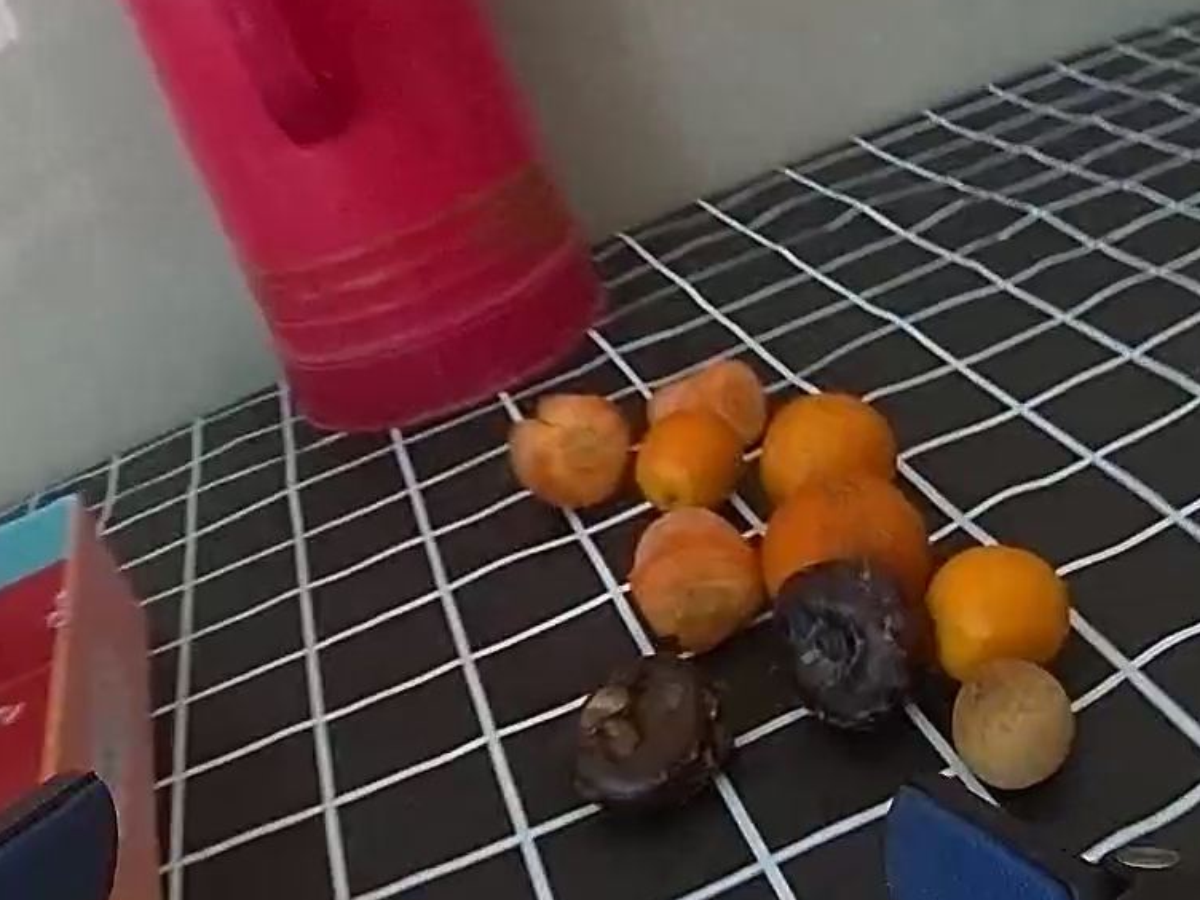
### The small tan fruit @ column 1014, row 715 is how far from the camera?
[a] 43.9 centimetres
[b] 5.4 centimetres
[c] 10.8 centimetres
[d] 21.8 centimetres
[d]

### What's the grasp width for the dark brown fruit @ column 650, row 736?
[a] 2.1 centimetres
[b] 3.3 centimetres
[b]

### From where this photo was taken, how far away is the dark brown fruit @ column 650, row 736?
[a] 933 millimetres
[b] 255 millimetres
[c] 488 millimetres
[b]

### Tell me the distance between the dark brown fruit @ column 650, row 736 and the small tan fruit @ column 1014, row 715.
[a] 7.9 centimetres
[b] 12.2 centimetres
[a]

